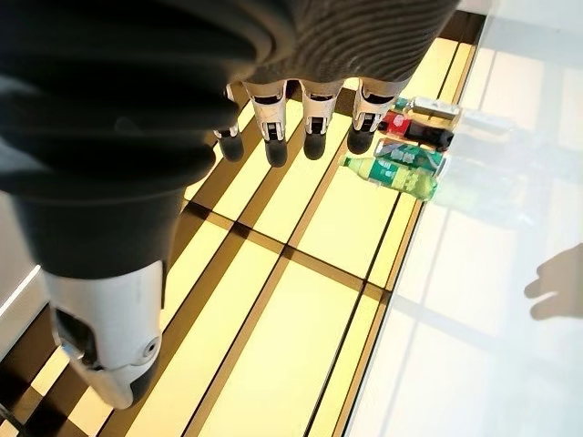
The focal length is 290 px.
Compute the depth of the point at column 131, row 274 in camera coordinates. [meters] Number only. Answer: 0.079
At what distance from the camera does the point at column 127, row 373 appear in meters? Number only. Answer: 0.095
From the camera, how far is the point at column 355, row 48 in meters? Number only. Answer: 0.078
